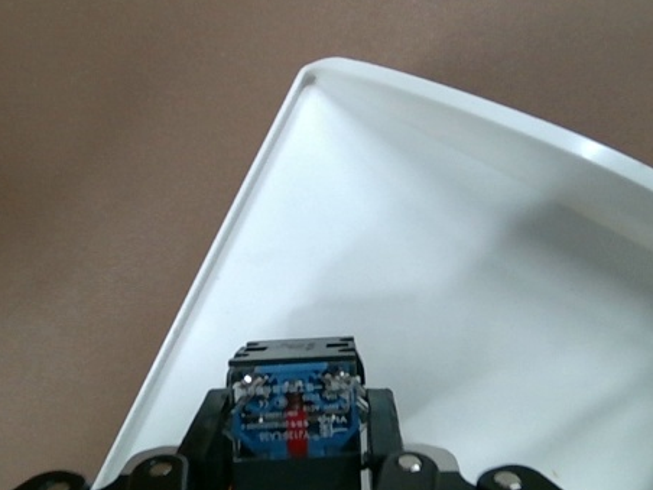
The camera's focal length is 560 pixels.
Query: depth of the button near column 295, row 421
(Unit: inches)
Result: 5.6 inches
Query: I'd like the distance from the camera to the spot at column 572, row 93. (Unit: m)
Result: 0.257 metres
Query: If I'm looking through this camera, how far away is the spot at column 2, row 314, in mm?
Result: 270 millimetres
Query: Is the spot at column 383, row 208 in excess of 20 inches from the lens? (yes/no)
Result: no
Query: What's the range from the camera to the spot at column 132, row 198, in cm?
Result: 26.4 centimetres
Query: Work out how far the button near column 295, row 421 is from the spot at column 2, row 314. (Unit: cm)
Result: 19.5 centimetres
